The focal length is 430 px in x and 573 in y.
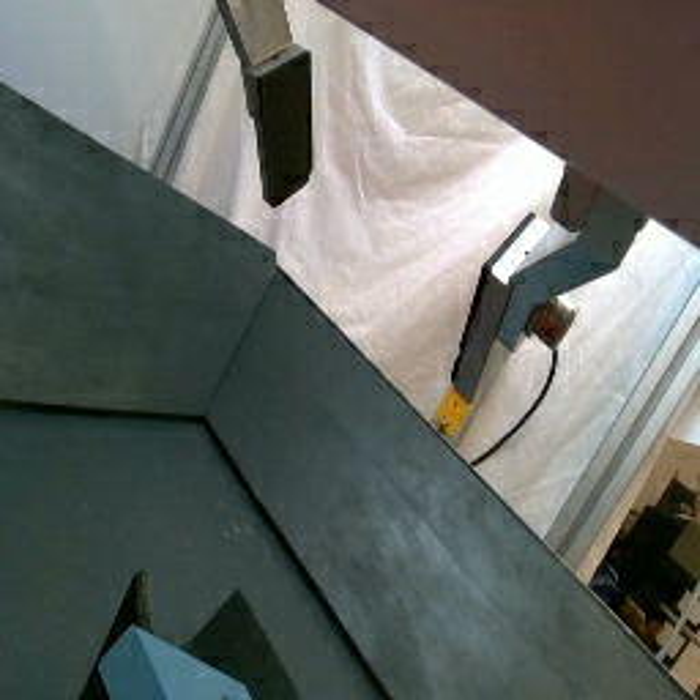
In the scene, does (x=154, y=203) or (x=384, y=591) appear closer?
(x=384, y=591)

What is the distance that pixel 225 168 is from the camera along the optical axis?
0.906m

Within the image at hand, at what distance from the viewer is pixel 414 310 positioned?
0.637 metres

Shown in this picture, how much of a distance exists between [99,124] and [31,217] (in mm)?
614

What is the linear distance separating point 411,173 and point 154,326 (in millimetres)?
441

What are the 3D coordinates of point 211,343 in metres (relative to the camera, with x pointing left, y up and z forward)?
(0.165, 0.009, 0.543)

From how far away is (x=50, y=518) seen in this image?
306 millimetres

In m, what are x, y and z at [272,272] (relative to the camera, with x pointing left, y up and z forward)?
(0.107, 0.093, 0.657)

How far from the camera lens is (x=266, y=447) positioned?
0.502 metres

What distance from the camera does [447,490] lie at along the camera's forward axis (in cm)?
48.0

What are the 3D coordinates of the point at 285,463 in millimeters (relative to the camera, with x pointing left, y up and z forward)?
(64, -95, 491)

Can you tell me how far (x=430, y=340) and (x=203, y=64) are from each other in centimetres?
69.8

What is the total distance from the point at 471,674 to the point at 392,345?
345 millimetres

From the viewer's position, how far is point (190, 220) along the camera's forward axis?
528 millimetres

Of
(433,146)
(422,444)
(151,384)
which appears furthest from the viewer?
(433,146)

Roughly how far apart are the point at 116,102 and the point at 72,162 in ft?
1.901

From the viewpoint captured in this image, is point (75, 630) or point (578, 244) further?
point (75, 630)

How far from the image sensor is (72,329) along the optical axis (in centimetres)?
39.5

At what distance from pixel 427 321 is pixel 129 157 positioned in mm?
748

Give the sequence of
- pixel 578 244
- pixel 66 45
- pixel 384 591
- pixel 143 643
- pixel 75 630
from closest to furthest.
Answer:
1. pixel 578 244
2. pixel 143 643
3. pixel 75 630
4. pixel 384 591
5. pixel 66 45

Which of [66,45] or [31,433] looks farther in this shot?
[66,45]

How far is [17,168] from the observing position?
0.368 m

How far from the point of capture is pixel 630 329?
20.31 inches
